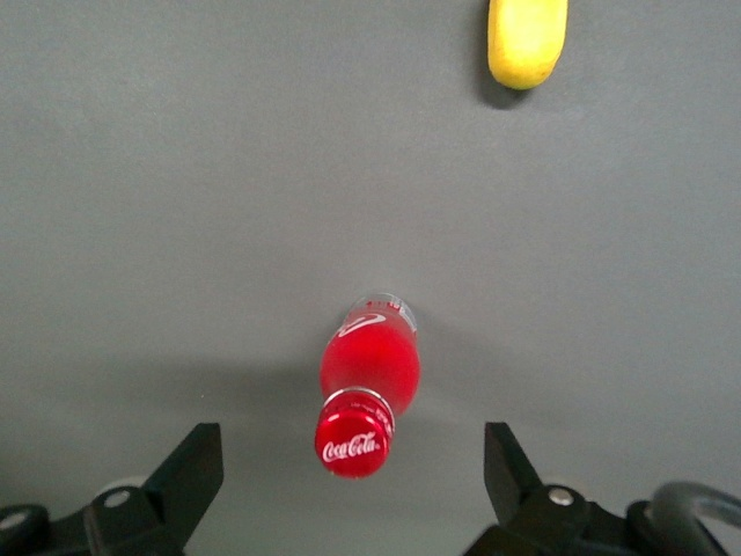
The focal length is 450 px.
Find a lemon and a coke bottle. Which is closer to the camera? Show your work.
Lemon: pixel (528, 41), depth ≈ 27.0 cm
Coke bottle: pixel (368, 368), depth ≈ 19.4 cm
Depths: 19.4 < 27.0
Closer to the camera: coke bottle
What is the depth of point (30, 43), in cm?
32.4
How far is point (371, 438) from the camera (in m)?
0.154
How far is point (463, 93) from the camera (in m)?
0.318
